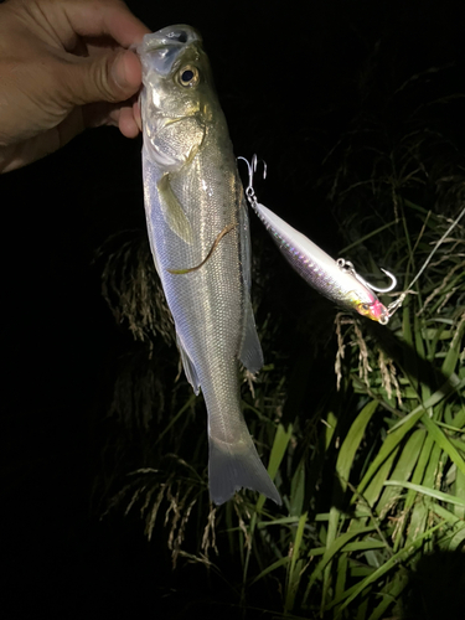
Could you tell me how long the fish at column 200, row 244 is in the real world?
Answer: 26.1 centimetres
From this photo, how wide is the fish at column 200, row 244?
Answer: 5.5 centimetres
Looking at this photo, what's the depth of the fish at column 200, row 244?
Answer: 33.2 centimetres
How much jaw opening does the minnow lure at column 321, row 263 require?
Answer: 1.6 centimetres
